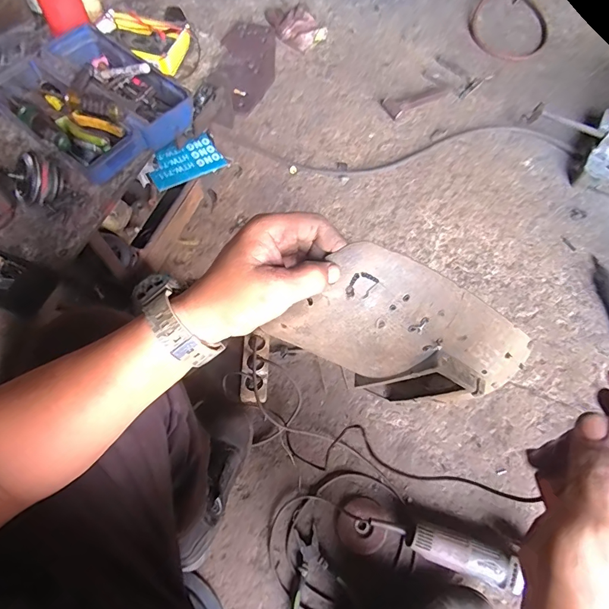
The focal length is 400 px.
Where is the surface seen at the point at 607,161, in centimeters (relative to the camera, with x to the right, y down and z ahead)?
(83.3, -39.2, 111.9)

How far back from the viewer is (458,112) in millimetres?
1275

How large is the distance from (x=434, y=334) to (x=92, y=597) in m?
0.38

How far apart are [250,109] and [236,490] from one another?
105.5 centimetres

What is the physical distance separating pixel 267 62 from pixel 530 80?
34.62 inches

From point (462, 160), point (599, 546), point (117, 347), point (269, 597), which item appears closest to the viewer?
point (599, 546)

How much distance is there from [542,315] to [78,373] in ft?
3.27

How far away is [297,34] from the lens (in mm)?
1372

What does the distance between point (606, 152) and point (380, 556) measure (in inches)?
46.90

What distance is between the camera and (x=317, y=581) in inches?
28.14

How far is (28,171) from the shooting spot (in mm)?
621

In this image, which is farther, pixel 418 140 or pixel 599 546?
pixel 418 140

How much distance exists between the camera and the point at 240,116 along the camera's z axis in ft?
3.94

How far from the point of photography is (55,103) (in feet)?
2.27

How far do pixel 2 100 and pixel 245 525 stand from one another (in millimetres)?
884

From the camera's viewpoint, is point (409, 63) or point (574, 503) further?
point (409, 63)

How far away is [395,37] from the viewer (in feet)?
4.68

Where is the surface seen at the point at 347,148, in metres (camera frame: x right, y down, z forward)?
(0.126, -0.454, 1.185)

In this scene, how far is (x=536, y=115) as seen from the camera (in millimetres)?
1152

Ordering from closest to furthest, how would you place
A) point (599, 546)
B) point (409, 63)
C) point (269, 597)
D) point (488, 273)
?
point (599, 546) < point (269, 597) < point (488, 273) < point (409, 63)

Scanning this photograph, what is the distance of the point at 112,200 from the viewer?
2.243ft

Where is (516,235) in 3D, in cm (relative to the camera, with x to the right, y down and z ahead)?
(56.3, -18.3, 107.4)

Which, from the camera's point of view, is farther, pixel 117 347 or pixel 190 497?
pixel 190 497
